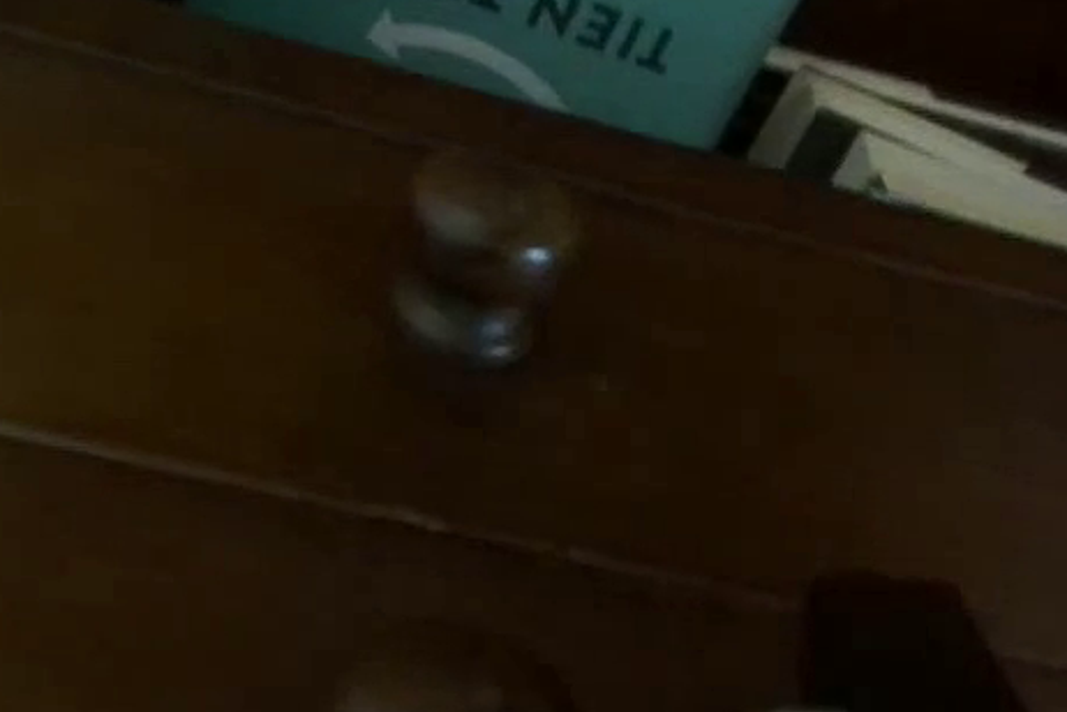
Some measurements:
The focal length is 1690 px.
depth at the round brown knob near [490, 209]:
9.4 in.
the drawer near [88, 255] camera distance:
9.5 in.
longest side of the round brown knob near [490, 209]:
1.1 in.
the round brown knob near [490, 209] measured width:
0.8 in.
